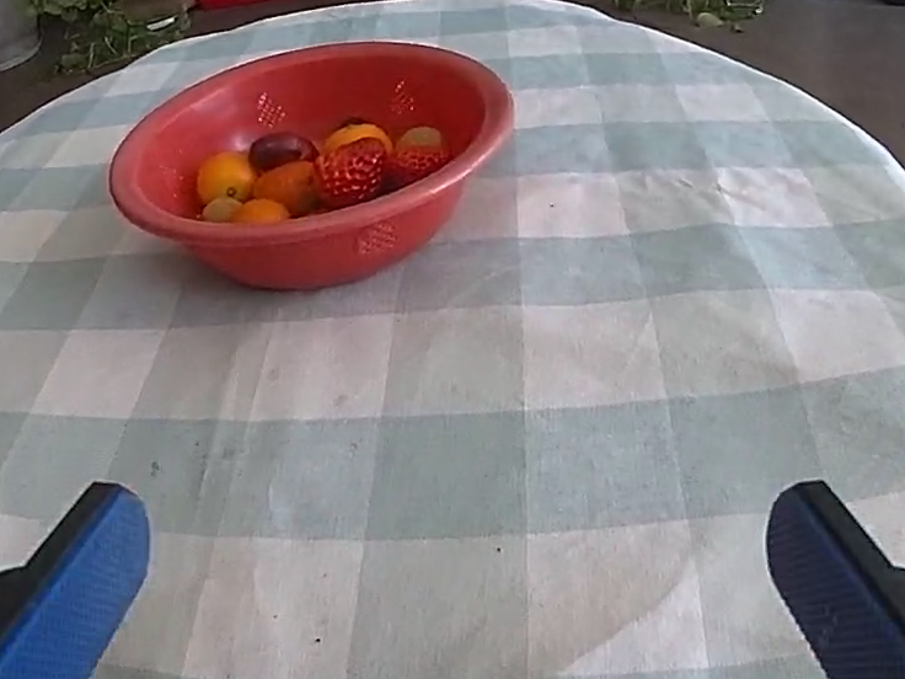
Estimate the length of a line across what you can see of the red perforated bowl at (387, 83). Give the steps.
True size ≈ 17.6 cm
Edges: (124, 215), (512, 118)
Size in the image = √((512 - 124)² + (215 - 118)²) = 400 px
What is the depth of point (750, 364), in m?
0.279
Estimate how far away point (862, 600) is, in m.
0.078
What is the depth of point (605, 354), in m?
0.293
